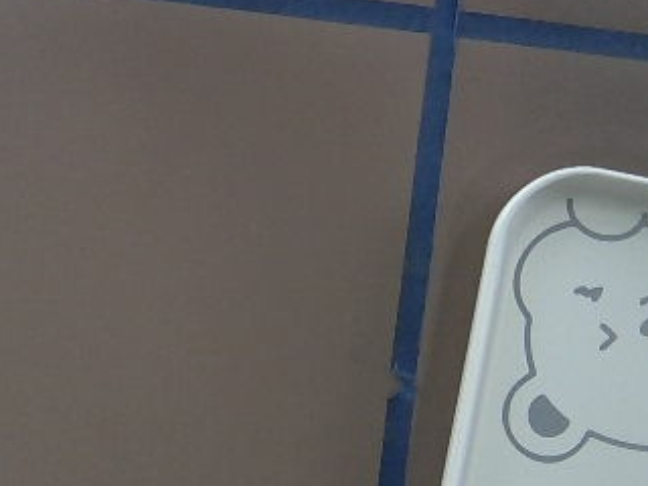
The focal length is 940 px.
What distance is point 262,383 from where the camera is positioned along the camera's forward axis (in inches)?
13.75

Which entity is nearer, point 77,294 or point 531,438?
point 77,294

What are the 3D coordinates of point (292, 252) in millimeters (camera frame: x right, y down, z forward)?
(-12, 3, 350)

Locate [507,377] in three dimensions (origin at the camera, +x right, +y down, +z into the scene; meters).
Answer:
(0.068, 0.050, 0.360)

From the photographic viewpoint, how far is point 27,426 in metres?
0.34

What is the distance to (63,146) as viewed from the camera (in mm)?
336

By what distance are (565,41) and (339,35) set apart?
0.09 meters

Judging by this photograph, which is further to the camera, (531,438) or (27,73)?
(531,438)

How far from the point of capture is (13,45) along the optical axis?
0.33 metres

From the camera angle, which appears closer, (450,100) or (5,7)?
(5,7)

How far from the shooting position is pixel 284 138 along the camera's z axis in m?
0.35

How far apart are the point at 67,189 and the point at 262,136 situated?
2.91 inches

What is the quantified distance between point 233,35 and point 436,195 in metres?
0.10

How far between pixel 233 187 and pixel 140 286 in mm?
50

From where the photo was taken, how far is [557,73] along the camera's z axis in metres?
0.36

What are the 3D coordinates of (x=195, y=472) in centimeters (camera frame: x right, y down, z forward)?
(-4.8, 8.5, 34.6)

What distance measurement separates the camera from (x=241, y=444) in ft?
1.14

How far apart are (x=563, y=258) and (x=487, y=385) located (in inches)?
2.19

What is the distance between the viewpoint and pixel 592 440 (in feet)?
1.20

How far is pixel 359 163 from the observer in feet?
1.16

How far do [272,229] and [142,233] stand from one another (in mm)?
48
